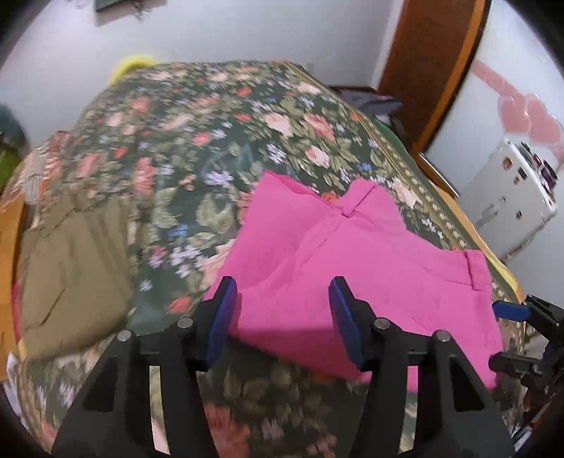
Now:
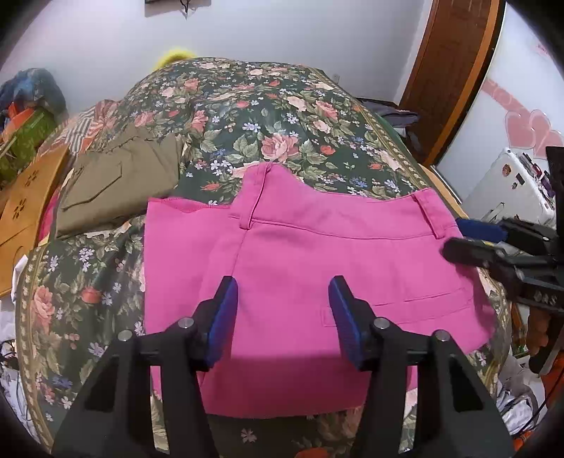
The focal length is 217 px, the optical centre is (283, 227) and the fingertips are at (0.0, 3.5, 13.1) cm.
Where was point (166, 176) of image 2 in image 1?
[116, 288]
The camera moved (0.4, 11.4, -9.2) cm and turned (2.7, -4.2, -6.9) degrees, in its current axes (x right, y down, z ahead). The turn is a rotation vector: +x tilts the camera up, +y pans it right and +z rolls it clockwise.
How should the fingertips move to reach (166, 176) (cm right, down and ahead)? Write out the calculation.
In image 1: (116, 288)
Lens distortion: too large to triangulate
Depth by eye ≈ 25.5 cm
Right of the camera ≈ -15.6 cm
Down from the camera ≈ -6.8 cm
From the fingertips = (right, down, depth) - fingertips = (-15.6, -6.8, 25.5) - (0.0, 3.5, 13.1) = (-15.6, -10.3, 12.4) cm
If I closed now, would that point be between the fingertips? no
